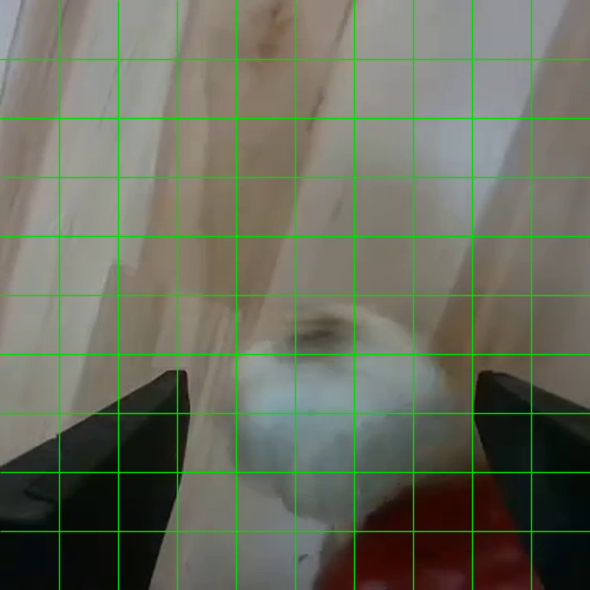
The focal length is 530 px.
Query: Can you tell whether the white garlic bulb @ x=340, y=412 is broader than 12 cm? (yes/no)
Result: no
